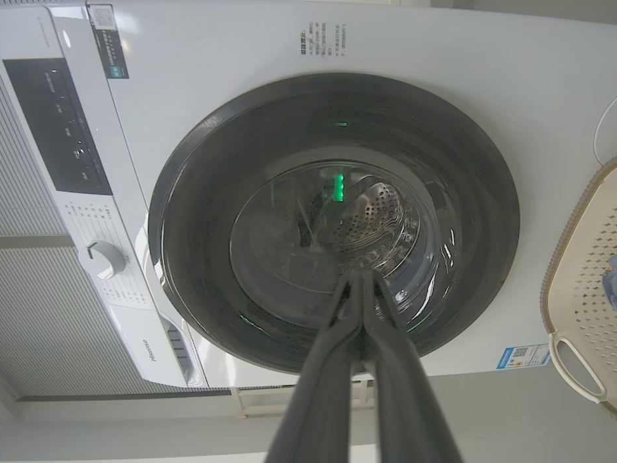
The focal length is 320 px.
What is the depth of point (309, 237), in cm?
50.2
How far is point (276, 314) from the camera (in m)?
0.533
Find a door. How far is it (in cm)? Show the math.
Location: (459, 153)
Edges: (149, 247), (516, 192)
Span in pixels = sqrt((516 - 149)**2 + (247 - 192)**2) = 371 px
True span ~ 45.7 cm
Depth = focal length * true span / span in pixels = 320 * 45.7 / 371 = 39.4 cm
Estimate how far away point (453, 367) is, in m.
0.636
